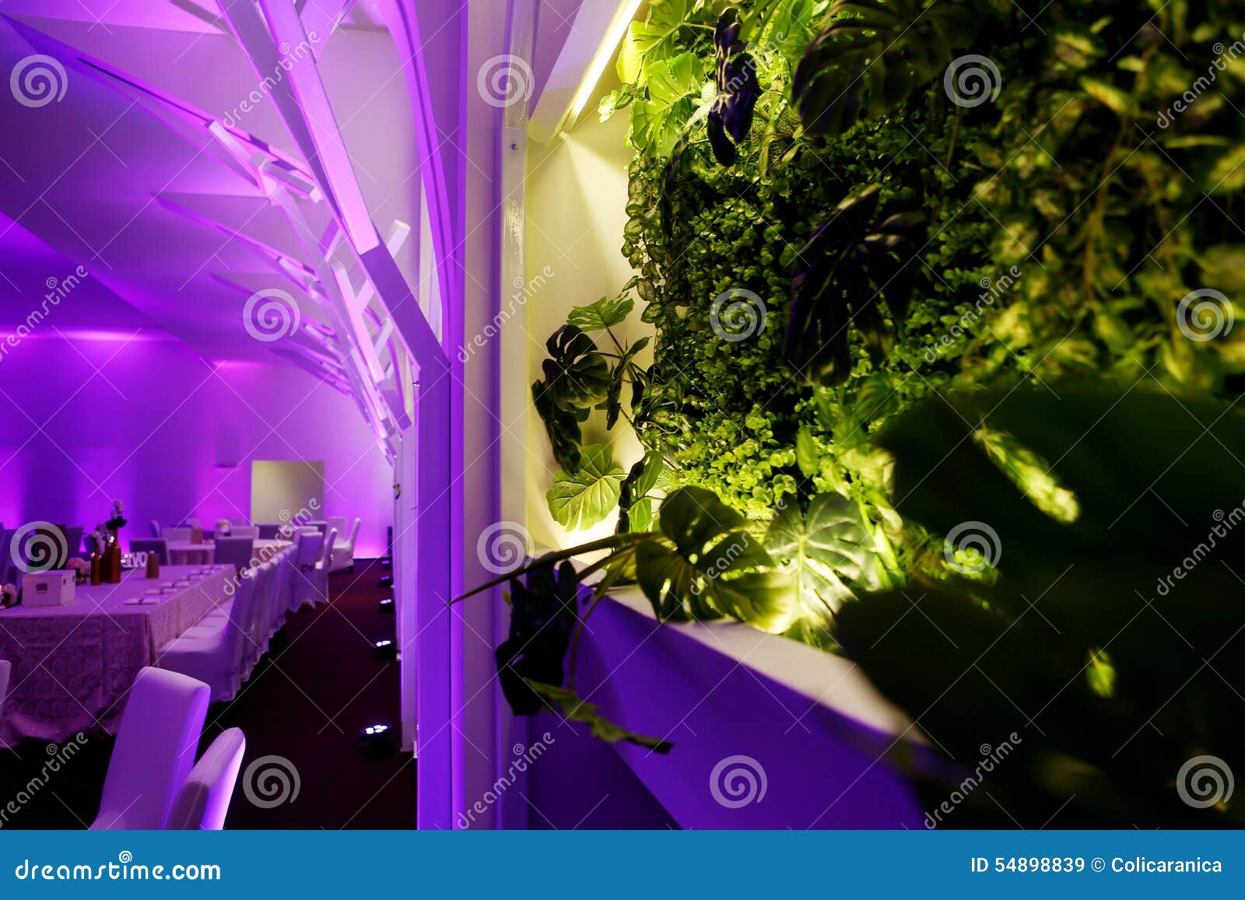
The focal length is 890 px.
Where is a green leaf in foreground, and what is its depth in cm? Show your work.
Location: (594, 719)
Edges: (528, 684), (668, 752)
Size in the image = sqrt((668 - 528)**2 + (752 - 684)**2) = 156 px
Actual size ~ 20.9 cm
Distance = focal length * actual size / size in the image = 890 * 20.9 / 156 = 119.2 cm
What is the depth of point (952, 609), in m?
0.905
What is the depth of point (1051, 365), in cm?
95.8
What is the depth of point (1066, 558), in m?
0.841
